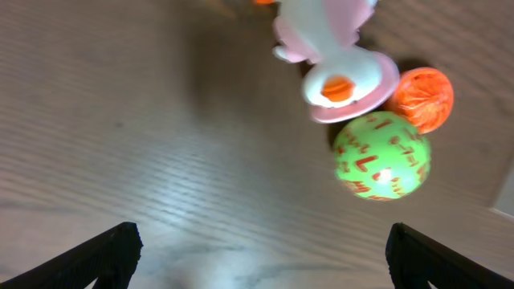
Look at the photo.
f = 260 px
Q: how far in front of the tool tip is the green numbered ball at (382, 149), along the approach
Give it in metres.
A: 0.077 m
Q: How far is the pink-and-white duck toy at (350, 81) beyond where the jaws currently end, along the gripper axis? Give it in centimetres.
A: 9.6 cm
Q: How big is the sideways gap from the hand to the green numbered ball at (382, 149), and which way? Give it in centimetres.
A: Right by 8.0 cm
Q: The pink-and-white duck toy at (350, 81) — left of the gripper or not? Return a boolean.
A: False
